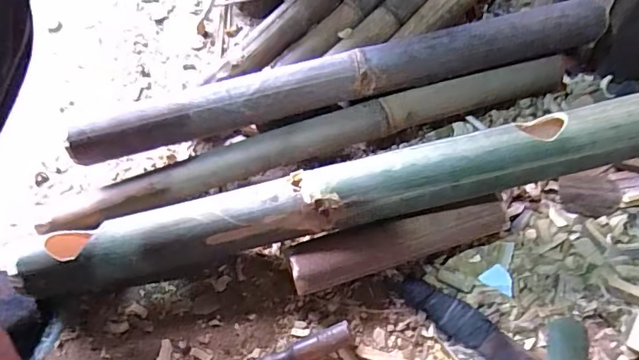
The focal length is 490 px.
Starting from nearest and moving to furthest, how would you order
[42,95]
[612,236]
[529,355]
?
[529,355] < [612,236] < [42,95]

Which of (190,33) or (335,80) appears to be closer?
(335,80)

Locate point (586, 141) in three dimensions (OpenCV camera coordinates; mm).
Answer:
(265, -38, 478)

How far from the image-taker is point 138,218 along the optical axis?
20.98 inches

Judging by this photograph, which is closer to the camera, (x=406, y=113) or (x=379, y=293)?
(x=379, y=293)

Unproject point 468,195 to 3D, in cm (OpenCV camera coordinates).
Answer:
(15.5, 1.7, 50.2)

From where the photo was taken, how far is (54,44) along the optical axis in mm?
757

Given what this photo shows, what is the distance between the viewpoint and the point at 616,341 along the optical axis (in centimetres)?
49.7

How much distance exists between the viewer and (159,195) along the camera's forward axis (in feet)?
1.926

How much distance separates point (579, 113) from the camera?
0.486 metres

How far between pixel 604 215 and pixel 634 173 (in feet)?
0.244

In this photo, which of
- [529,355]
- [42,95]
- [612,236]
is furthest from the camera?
[42,95]

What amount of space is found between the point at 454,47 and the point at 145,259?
424 millimetres

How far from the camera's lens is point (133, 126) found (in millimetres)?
568

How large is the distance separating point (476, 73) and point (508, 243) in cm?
21.4

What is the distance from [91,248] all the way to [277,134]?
0.784 feet

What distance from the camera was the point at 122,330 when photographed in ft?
1.772

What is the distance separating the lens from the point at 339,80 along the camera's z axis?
1.898 ft

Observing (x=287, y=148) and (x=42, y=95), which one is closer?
(x=287, y=148)

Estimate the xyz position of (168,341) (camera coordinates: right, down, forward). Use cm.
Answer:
(-16.3, 17.6, 52.8)

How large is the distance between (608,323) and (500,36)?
0.348 meters

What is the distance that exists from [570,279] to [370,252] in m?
0.237

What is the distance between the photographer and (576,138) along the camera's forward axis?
47.9cm
